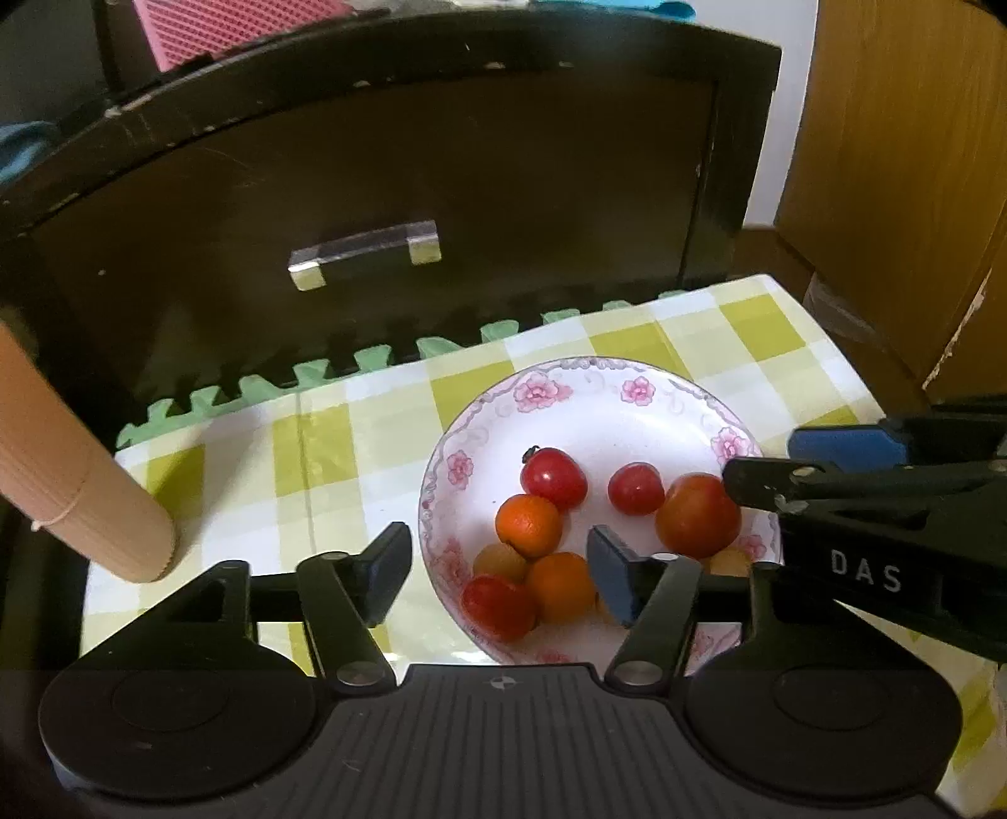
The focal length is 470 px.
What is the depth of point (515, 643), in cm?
19.1
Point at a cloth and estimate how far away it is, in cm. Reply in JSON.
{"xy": [270, 484], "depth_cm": 26.9}
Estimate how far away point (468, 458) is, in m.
0.25
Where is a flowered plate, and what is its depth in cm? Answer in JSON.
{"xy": [610, 413], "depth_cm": 27.4}
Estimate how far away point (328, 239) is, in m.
0.26
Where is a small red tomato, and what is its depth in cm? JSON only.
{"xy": [634, 487], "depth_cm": 23.1}
